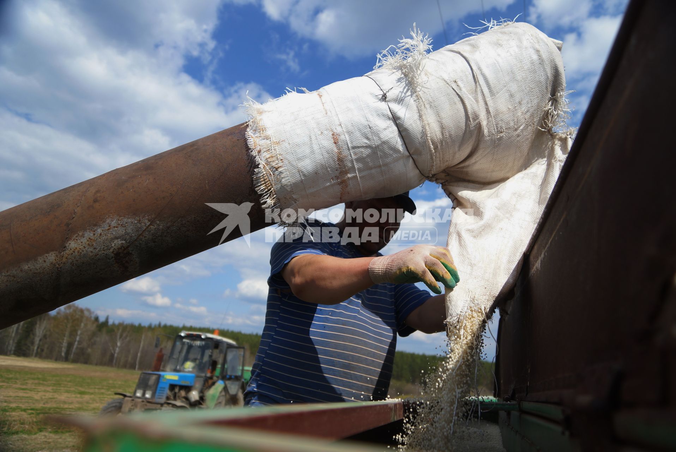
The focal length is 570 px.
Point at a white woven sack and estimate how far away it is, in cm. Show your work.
Position in the image: (431, 138)
Edges: (247, 138), (569, 144)
Size in the image = √((569 - 247)² + (144 - 138)²) = 322 px
True size ≈ 72.8 cm
Distance = focal length × true size / size in the image = 570 × 72.8 / 322 = 128.9 cm
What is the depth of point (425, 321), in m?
1.693
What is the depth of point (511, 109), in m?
1.280
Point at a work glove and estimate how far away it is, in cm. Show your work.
Position in the image: (416, 267)
Edges: (368, 267), (457, 269)
Size in the image = √((457 - 368)² + (269 - 267)²) = 89 px
True size ≈ 19.1 cm
Distance = focal length × true size / size in the image = 570 × 19.1 / 89 = 122.3 cm
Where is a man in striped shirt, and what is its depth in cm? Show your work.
Position in the image: (344, 308)
Edges: (261, 405), (413, 202)
Size in the image = √((413 - 261)² + (405 - 202)²) = 254 px
True size ≈ 67.3 cm
Distance = focal length × true size / size in the image = 570 × 67.3 / 254 = 151.0 cm
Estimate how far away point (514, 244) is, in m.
1.289
